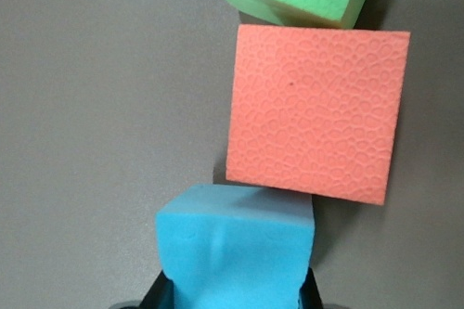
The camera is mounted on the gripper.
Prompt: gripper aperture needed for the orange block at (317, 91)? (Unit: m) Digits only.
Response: 0.061

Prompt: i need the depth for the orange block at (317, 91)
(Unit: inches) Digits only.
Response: 5.2

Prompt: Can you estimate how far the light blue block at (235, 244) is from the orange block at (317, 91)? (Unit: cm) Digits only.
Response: 6.5

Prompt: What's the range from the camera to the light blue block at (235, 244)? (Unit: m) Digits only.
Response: 0.136

